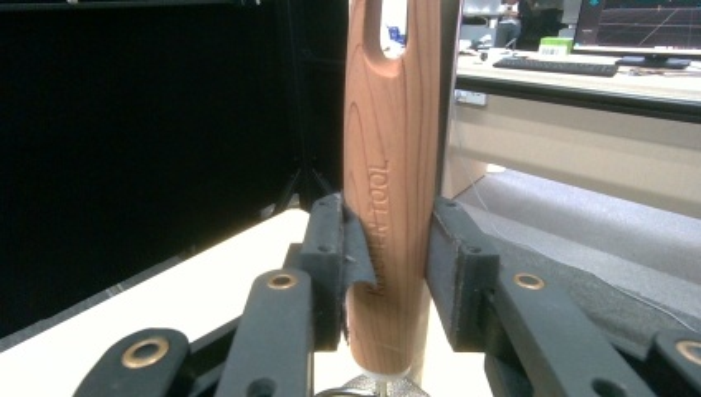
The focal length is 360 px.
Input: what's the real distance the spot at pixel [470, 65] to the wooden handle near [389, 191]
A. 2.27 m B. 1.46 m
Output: B
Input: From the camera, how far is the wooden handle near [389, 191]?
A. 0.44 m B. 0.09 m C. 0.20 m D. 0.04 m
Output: B
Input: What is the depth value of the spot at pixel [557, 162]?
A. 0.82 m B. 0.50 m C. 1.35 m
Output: C
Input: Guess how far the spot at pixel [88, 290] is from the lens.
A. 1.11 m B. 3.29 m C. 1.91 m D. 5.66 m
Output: A
